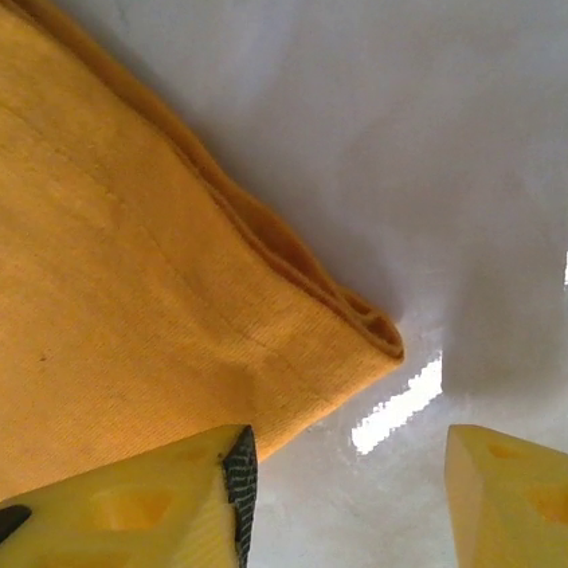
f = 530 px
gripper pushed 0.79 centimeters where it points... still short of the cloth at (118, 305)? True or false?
true

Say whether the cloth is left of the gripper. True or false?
true

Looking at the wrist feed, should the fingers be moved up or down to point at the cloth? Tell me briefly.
Up, toward the cloth.

